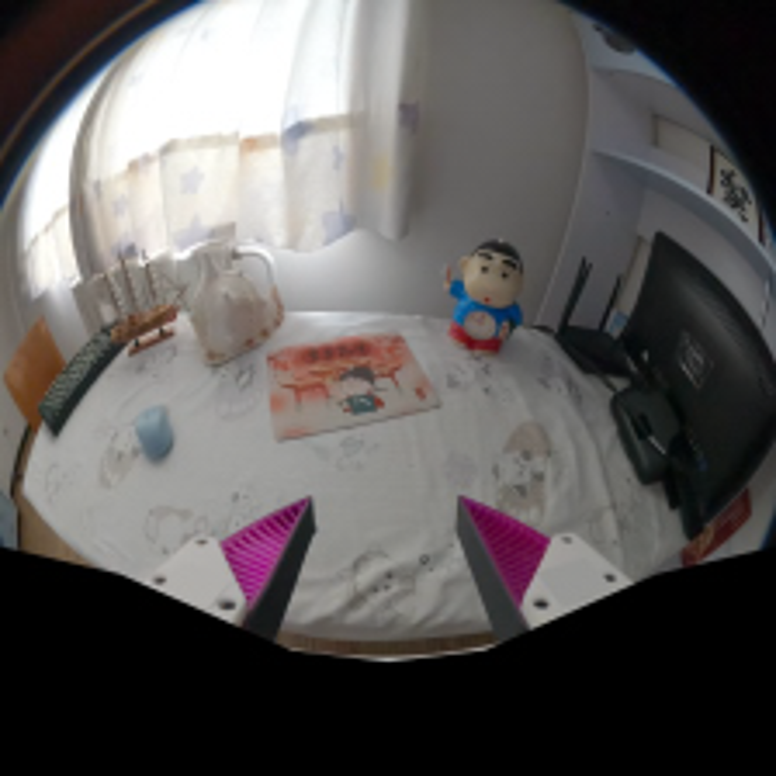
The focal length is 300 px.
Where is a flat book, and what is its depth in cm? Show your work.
Position in the image: (348, 379)
Edges: (273, 396), (419, 367)
Span in the image = √((419 - 273)² + (396 - 367)²) = 149 px
Actual span ≈ 25.5 cm
Distance from the camera = focal length · actual span / span in the image = 300 · 25.5 / 149 = 51.3 cm
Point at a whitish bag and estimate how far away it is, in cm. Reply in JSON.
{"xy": [233, 306], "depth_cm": 45.6}
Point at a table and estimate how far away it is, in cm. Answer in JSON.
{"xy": [556, 469], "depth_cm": 41.1}
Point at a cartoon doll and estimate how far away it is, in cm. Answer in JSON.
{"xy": [486, 299], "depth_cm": 48.5}
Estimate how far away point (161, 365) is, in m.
0.476
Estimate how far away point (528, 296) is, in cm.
82.8
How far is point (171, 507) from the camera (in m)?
0.303
